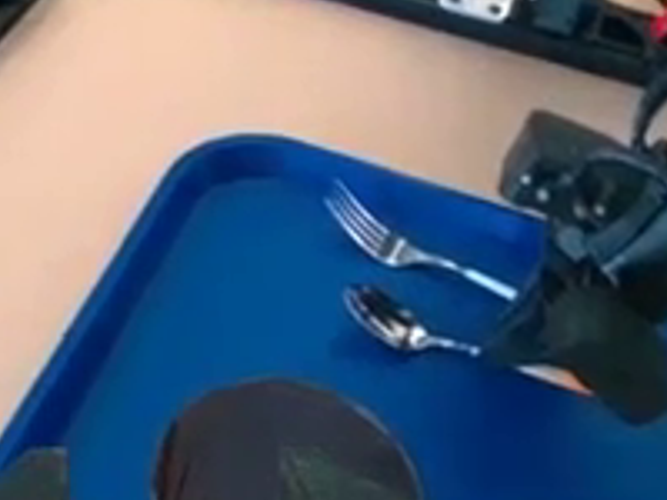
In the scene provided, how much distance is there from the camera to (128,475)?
56.1 cm

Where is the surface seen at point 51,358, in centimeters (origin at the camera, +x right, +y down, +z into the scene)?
(-15.3, 5.9, 57.0)

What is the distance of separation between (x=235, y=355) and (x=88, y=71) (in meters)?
0.288

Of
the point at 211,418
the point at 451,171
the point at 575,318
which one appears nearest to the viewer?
the point at 211,418

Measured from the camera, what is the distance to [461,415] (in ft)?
2.116

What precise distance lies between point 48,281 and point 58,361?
0.086 m

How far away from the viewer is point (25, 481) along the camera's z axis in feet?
0.296

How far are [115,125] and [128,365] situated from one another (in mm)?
220

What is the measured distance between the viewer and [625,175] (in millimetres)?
540

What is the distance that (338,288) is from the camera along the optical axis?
2.303 feet

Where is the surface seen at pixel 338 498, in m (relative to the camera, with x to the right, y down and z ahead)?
(0.000, 0.021, 0.095)

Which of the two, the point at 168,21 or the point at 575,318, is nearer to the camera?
the point at 575,318

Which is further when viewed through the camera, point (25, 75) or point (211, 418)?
point (25, 75)

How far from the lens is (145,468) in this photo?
0.568 meters

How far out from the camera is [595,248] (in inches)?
21.80

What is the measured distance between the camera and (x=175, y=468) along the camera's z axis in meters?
0.370

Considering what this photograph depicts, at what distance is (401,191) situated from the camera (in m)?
0.758

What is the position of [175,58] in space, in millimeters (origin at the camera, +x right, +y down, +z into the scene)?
(-125, -150, 847)

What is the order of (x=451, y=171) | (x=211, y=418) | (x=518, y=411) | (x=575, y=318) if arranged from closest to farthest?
(x=211, y=418)
(x=575, y=318)
(x=518, y=411)
(x=451, y=171)

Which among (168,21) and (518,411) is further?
(168,21)

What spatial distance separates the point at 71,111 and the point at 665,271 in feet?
1.383

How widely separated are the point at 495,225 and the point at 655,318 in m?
0.200

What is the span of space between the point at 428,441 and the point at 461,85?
36.2cm
